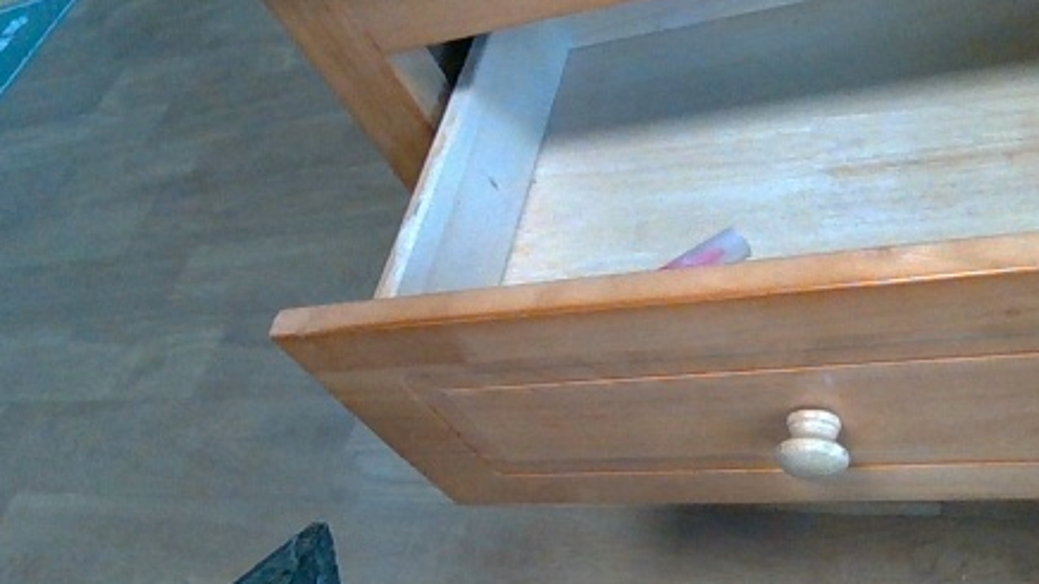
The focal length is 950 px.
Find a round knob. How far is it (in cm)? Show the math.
Pixel: (811, 454)
Endpoints: (813, 408), (813, 477)
Size in the image = 477 - 408 = 69 px
Physical size ≈ 2.3 cm
Distance = focal length * physical size / size in the image = 950 * 2.3 / 69 = 31.7 cm
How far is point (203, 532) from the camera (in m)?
0.873
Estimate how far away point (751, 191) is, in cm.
45.0
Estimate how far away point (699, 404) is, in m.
0.335
